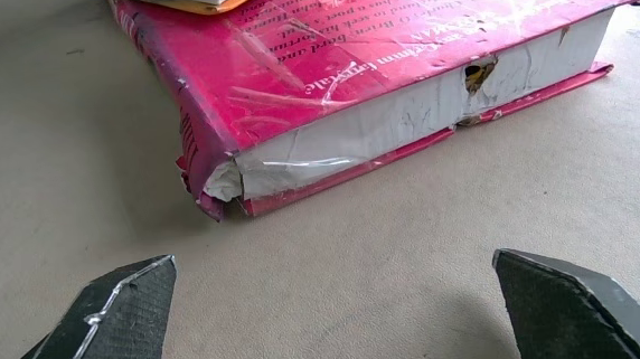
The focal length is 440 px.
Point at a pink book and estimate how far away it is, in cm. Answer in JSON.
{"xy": [389, 84], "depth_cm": 12.3}
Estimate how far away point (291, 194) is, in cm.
13.2
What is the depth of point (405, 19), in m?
0.146
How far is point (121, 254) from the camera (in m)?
0.125
